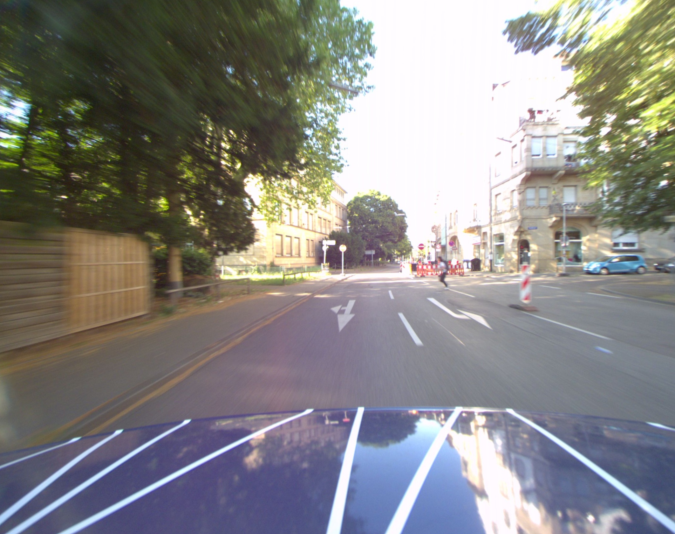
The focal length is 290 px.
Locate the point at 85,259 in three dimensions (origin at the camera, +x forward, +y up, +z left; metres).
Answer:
(5.54, 0.14, 4.42)

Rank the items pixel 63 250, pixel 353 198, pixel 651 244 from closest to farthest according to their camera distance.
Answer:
1. pixel 63 250
2. pixel 651 244
3. pixel 353 198

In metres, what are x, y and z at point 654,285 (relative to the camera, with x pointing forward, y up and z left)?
(13.81, -0.98, -16.69)

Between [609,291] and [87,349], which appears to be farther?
[609,291]

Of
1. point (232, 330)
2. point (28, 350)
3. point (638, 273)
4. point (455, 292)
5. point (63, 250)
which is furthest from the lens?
point (638, 273)

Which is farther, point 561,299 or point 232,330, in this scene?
point 561,299

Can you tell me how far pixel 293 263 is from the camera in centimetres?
3773

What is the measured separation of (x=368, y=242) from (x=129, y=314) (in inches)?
2117

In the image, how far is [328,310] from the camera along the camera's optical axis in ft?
31.8

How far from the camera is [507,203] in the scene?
25.1 meters

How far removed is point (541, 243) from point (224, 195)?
2485 centimetres

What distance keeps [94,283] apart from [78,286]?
1.16ft

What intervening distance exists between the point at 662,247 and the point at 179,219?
33383 mm

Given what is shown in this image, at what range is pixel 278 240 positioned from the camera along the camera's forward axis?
114 feet

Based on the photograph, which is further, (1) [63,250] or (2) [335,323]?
(2) [335,323]

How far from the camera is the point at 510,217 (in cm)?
2469

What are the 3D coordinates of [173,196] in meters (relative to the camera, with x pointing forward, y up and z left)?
(8.69, 2.01, 4.62)

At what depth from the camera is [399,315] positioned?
29.3 feet

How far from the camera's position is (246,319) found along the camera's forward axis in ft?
27.0

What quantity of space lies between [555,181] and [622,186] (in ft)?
30.3

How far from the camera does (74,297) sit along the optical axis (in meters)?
5.35

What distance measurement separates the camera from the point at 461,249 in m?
36.2

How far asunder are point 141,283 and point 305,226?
116 feet
